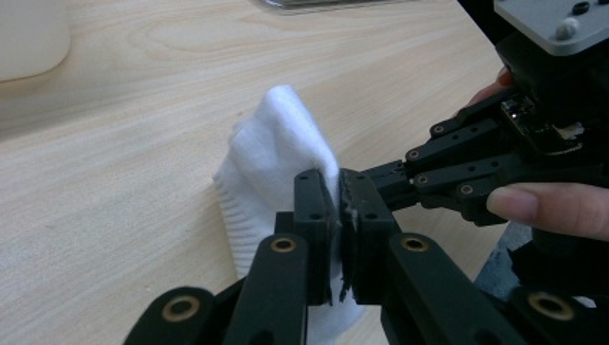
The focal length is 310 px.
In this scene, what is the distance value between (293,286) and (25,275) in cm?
12.7

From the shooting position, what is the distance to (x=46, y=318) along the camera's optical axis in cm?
11.9

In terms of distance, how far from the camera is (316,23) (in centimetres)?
27.4

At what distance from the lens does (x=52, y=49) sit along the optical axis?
0.147 meters

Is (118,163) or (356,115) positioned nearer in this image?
(118,163)

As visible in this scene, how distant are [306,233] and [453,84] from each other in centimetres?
33.4

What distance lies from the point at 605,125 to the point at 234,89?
0.189 meters

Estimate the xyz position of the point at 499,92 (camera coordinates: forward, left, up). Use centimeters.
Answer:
(16.5, -10.4, 4.3)

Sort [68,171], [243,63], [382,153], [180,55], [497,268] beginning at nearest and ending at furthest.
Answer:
[68,171]
[180,55]
[243,63]
[382,153]
[497,268]

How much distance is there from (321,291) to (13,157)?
0.484 feet

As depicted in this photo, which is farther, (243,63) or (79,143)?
(243,63)

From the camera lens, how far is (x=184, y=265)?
14.9cm

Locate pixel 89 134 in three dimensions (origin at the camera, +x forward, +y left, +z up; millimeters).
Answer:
(153, 106, 19)

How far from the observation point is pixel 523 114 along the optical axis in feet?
0.490

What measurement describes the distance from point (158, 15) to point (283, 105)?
0.499 ft

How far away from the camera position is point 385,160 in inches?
9.59

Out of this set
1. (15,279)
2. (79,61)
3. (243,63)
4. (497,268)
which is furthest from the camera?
(497,268)

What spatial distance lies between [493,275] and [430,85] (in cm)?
19.6

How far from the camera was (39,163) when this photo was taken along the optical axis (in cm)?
13.9

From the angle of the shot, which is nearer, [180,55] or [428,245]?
[428,245]

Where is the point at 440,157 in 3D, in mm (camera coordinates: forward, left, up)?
(168, -73, 8)

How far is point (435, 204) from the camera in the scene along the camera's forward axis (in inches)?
6.38

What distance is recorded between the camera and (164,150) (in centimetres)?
16.7
